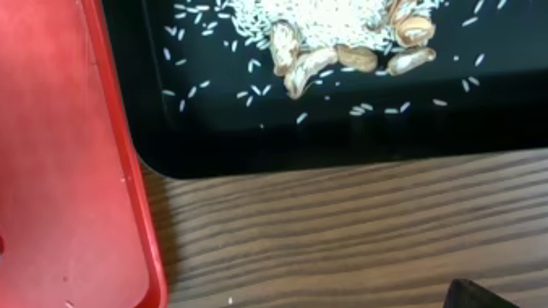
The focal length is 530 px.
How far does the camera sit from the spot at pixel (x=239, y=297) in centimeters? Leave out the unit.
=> 34.8
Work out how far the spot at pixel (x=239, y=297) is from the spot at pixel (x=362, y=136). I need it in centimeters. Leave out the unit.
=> 13.5
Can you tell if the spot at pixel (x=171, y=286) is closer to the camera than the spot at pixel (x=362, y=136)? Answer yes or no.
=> No
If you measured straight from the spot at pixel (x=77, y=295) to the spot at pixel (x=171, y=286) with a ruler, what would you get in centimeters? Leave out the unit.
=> 6.8
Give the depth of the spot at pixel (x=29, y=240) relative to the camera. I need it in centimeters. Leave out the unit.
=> 33.4
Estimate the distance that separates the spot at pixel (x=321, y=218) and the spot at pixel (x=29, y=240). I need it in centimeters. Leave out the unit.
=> 19.0
